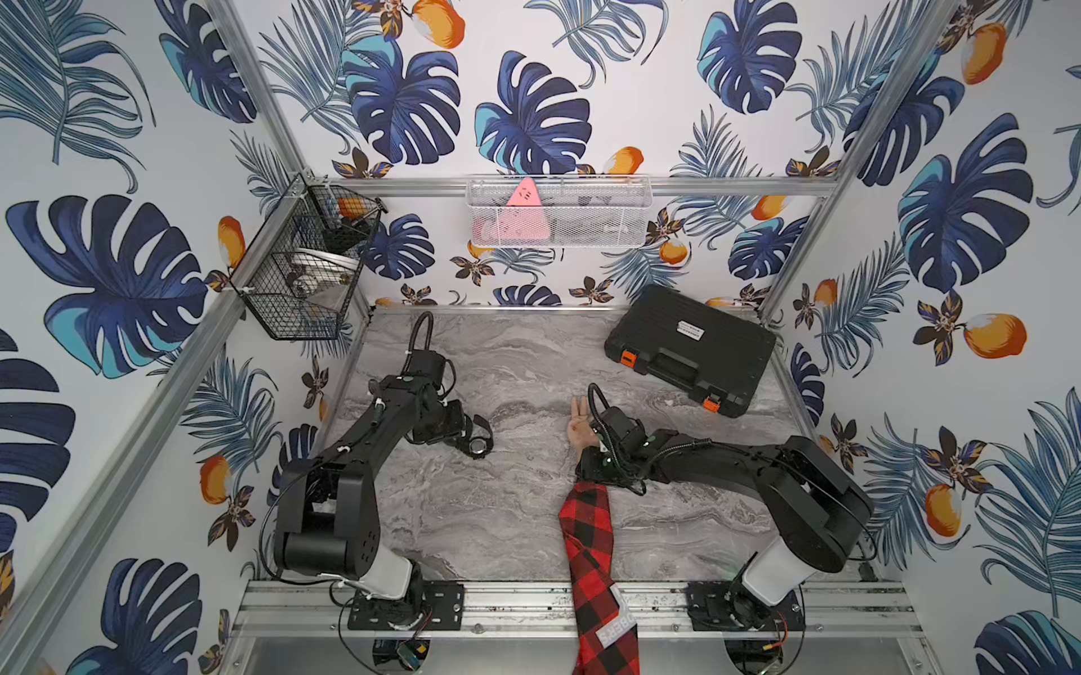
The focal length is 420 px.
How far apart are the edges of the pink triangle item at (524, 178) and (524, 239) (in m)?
0.133
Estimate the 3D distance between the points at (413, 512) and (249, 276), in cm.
54.4
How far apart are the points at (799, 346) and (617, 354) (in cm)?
49.7
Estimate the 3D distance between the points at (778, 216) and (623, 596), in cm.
94.3
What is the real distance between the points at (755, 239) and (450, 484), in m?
0.969
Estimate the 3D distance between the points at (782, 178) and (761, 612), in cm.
88.2
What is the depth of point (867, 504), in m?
0.483
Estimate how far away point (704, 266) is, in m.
1.166
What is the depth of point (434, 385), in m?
0.751
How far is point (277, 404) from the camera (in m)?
0.870
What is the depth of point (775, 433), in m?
0.991
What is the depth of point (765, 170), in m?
0.946
